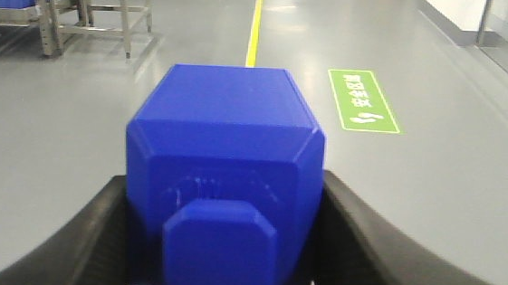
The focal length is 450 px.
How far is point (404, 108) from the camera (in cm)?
236.0
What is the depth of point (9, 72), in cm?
273.3
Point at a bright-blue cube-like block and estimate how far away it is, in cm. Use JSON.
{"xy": [224, 154], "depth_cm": 10.2}
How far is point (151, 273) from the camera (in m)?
0.109
